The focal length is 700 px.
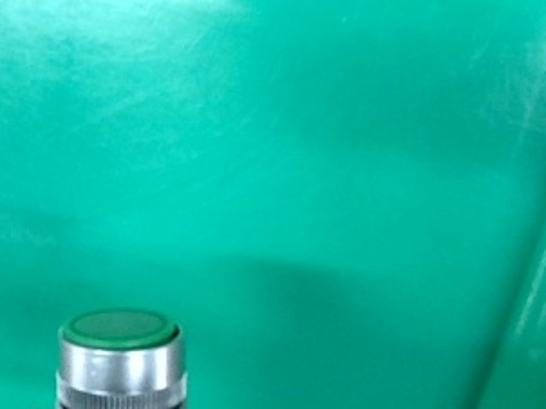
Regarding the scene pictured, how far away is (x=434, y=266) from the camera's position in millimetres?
222

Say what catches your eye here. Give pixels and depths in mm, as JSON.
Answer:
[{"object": "green button", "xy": [120, 382], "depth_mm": 131}]

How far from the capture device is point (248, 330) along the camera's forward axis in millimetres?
231

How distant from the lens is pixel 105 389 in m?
0.131

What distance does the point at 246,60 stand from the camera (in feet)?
0.685

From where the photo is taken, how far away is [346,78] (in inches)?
8.22

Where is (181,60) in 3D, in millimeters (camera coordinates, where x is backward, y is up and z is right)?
(-210, 43, -28)

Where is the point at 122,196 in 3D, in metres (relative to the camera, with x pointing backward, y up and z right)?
(-0.222, 0.003, -0.049)

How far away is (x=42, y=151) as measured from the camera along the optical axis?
8.63 inches

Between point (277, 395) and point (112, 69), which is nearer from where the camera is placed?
point (112, 69)

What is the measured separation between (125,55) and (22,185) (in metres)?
0.056

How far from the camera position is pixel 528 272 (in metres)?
0.219

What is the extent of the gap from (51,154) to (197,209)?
0.051m

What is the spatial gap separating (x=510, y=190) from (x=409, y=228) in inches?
1.18

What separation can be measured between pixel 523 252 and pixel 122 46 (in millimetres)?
134

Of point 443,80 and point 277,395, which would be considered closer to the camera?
point 443,80

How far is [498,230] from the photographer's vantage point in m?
0.218
